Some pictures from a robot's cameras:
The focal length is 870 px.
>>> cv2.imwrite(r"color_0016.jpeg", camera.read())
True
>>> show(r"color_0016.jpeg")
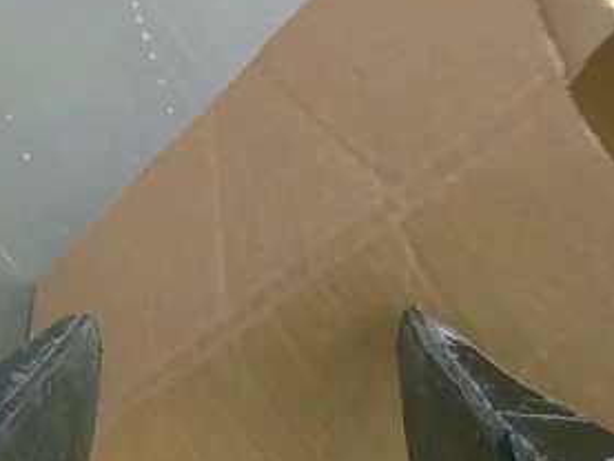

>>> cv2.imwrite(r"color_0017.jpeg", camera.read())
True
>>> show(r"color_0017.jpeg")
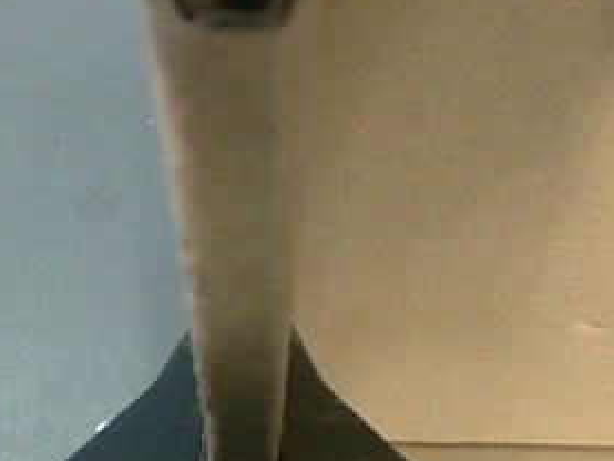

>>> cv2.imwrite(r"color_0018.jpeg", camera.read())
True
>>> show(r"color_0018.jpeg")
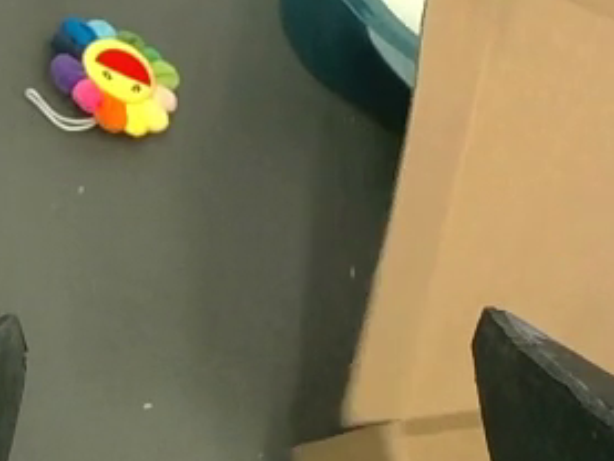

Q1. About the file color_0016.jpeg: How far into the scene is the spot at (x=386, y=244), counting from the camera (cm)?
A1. Somewhere near 15.1 centimetres.

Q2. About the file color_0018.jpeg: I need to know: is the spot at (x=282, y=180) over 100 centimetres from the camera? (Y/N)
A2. N.

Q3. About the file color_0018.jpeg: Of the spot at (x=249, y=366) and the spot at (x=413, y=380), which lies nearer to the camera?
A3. That would be the spot at (x=413, y=380).

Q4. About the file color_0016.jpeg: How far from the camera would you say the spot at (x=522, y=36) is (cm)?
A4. Somewhere near 13.8 centimetres.

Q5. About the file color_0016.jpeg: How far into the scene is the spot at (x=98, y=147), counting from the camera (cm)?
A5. 31.5 centimetres from the camera.

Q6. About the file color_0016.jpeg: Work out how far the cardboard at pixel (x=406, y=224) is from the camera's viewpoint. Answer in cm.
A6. It's roughly 14.8 centimetres from the lens.

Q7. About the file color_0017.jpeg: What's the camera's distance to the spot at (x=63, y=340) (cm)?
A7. Depth: 21.3 centimetres.

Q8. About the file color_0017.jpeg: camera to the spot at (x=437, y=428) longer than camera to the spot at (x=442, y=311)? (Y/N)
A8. Y.

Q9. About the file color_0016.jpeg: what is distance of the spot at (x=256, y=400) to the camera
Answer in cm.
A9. I'd say 17.5 centimetres.

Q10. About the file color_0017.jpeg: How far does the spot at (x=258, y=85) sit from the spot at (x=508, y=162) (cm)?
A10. Roughly 9.3 centimetres.

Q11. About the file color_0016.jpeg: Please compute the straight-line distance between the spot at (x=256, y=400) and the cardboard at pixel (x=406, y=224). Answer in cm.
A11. Around 5.2 centimetres, point to point.

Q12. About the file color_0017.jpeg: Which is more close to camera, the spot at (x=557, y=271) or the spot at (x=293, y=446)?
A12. That would be the spot at (x=293, y=446).

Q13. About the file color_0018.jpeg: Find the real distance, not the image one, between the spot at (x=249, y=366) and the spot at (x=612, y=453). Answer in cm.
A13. Approximately 34.4 centimetres.

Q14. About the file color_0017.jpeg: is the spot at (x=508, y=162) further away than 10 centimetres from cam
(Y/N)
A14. Y.

